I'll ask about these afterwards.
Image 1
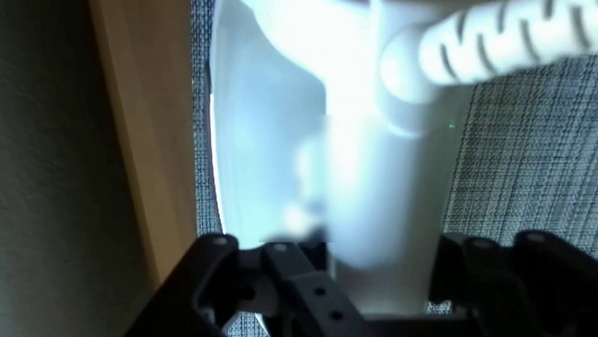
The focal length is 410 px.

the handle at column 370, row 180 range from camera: 10 cm
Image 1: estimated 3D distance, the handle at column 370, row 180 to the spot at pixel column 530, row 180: 21 cm
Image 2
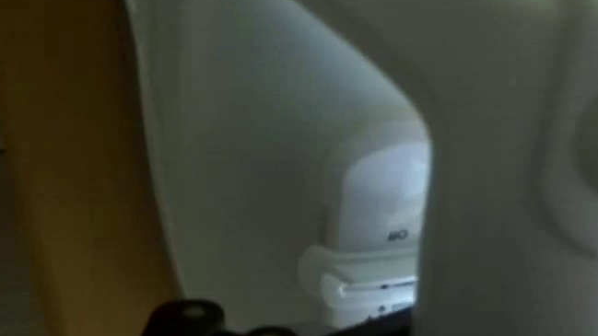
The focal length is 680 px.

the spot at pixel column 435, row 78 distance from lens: 8 cm
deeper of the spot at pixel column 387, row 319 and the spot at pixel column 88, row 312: The spot at pixel column 88, row 312
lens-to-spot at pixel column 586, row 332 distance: 9 cm
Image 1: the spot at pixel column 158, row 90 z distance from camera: 22 cm
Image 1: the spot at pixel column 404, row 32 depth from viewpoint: 8 cm
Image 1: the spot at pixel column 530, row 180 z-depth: 26 cm
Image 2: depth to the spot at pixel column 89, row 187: 19 cm
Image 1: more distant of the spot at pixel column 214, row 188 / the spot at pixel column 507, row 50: The spot at pixel column 214, row 188
